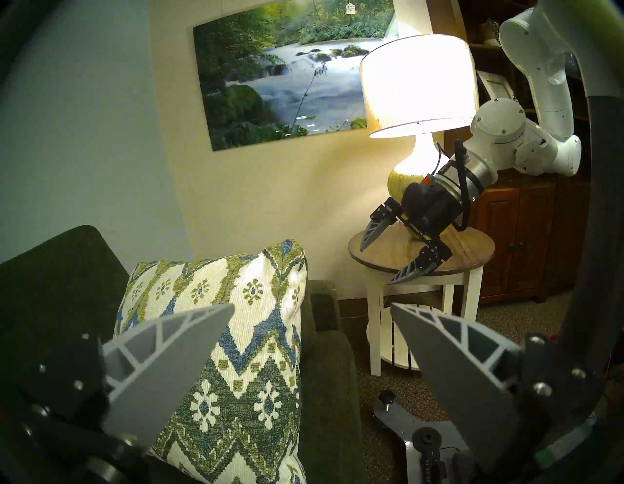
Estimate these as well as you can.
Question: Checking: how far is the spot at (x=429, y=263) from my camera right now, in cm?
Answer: 35.2 cm

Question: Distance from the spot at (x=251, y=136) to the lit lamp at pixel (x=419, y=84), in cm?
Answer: 102.6 cm

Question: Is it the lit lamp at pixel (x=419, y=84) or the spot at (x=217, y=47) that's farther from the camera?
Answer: the spot at (x=217, y=47)

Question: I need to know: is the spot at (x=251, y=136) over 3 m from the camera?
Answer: nope

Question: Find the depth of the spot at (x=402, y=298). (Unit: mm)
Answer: 1565 mm

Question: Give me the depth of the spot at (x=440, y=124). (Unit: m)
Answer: 0.862 m

